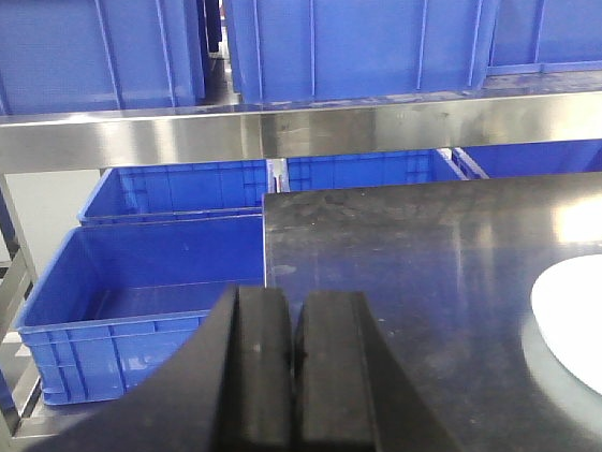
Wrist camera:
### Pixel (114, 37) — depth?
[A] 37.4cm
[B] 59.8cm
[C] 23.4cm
[B]

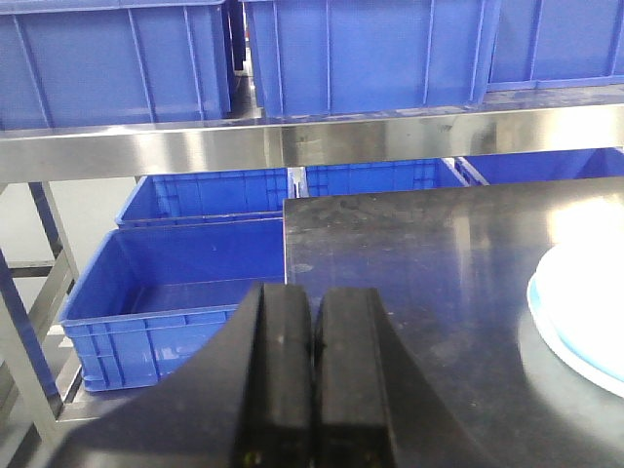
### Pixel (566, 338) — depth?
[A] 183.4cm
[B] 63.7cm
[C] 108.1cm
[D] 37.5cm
[D]

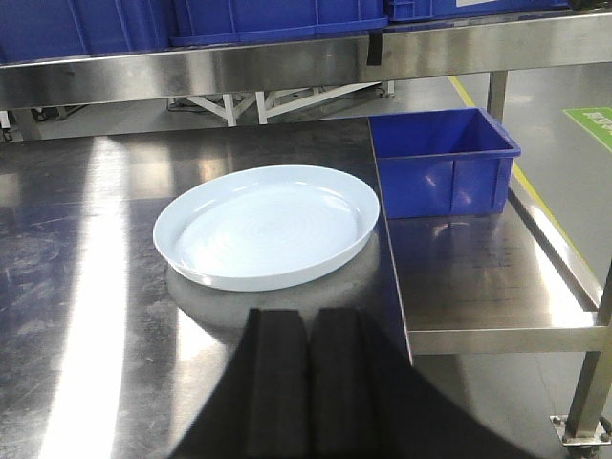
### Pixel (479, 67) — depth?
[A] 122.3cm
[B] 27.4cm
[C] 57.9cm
[C]

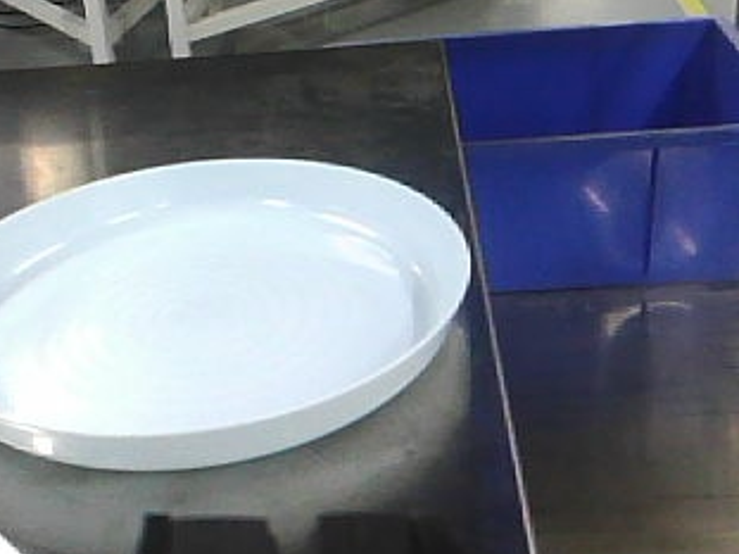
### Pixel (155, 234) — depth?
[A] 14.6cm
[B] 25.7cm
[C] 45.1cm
[C]

